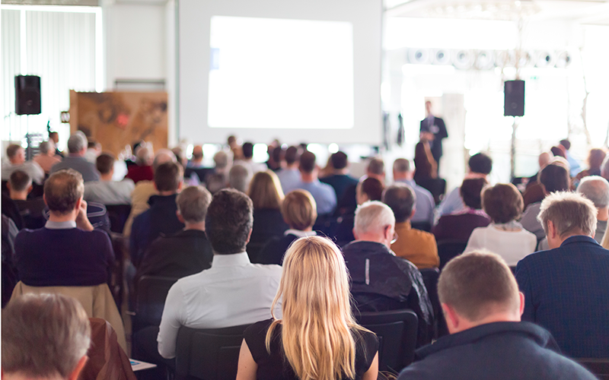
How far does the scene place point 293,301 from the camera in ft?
4.98

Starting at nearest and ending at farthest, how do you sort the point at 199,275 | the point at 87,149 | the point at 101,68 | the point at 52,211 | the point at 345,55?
the point at 199,275 < the point at 52,211 < the point at 87,149 < the point at 345,55 < the point at 101,68

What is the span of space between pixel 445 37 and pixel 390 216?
12.2 metres

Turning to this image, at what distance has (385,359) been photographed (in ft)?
7.16

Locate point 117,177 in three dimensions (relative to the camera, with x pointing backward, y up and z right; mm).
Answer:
(-8555, 192, -2860)

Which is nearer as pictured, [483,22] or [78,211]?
[78,211]

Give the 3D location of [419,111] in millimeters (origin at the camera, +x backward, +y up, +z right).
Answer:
(-13383, 1886, 2761)

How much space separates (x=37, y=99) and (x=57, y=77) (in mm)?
7597

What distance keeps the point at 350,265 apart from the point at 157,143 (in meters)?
8.63

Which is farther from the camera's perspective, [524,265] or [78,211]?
[78,211]

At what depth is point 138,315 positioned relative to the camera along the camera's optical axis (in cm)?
272

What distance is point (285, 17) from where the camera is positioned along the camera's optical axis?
9242 mm

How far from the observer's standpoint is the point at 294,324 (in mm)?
1510

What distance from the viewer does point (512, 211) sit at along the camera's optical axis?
3.18m

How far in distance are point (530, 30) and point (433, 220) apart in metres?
11.2

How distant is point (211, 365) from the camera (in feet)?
6.28

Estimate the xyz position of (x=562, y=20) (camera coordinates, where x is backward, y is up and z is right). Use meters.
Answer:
(-14.20, 4.32, 6.55)

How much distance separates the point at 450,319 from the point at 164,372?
174 cm

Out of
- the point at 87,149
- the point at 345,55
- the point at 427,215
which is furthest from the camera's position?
the point at 345,55

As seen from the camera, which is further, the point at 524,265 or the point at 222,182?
the point at 222,182

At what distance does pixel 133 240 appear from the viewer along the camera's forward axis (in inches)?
157

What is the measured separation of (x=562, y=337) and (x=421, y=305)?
1.96ft

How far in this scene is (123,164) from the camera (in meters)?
8.88
